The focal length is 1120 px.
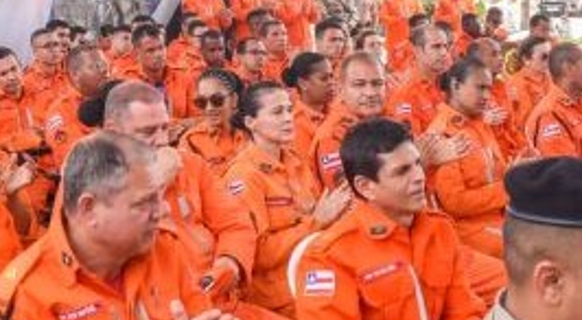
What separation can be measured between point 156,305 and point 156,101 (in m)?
1.77

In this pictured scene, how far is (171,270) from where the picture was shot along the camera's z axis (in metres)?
3.05

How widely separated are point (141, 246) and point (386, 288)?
2.97 feet

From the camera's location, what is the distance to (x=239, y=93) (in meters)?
6.02

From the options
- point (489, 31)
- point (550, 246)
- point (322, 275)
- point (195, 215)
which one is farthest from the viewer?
point (489, 31)

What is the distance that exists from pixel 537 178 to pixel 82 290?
122 cm

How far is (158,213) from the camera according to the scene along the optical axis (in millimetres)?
2861

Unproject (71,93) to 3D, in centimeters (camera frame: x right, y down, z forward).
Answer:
(-151, -46, 757)

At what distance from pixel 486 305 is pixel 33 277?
78.2 inches

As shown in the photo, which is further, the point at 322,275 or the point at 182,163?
the point at 182,163

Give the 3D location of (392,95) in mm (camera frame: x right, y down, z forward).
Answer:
(696, -446, 7784)

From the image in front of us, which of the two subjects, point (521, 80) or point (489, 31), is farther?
point (489, 31)

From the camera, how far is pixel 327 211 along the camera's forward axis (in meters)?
4.04

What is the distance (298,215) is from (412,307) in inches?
59.4

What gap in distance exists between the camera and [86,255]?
2.83m

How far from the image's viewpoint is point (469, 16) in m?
12.9

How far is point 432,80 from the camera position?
7.95 meters

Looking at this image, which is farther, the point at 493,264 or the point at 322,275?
the point at 493,264

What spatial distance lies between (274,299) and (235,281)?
0.55 metres

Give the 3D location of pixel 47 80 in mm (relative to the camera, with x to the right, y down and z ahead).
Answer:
(-1983, -649, 8975)

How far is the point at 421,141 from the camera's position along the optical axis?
16.4 feet

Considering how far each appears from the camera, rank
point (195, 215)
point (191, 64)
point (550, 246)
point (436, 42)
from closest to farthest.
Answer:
point (550, 246) → point (195, 215) → point (436, 42) → point (191, 64)

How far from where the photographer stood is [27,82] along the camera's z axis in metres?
8.81
